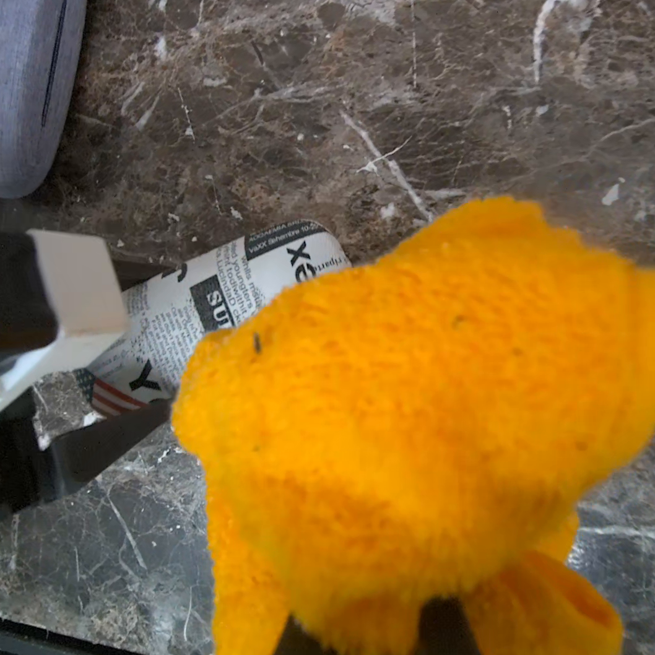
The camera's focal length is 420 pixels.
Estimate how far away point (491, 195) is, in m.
0.22
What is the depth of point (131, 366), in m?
0.21
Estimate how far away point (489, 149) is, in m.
0.22
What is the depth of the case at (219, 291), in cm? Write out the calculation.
Real size ~ 14.9 cm
Edges: (83, 391), (315, 222)
Size in the image = sqrt((315 - 83)**2 + (391 - 222)**2) = 287 px
Depth = focal length * real size / size in the image = 420 * 14.9 / 287 = 21.8 cm
